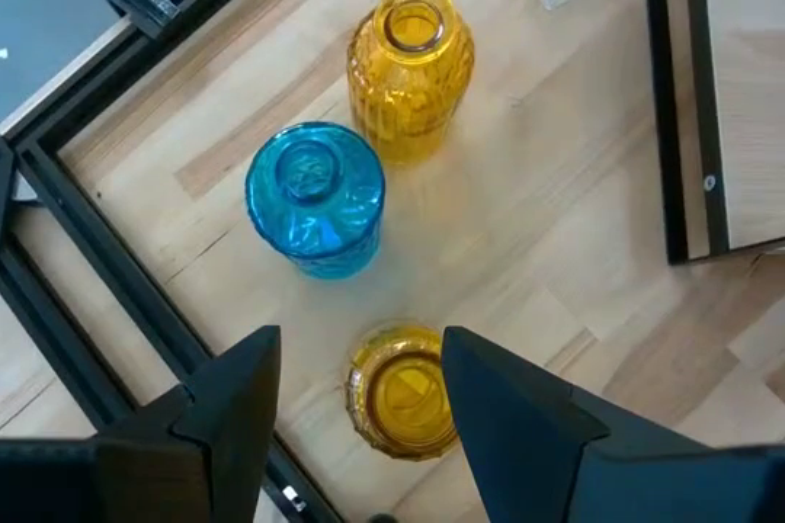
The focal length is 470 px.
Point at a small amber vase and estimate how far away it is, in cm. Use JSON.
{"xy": [412, 48], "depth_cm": 20.2}
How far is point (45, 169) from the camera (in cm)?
29.1
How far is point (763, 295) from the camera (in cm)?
25.8
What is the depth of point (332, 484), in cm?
26.7
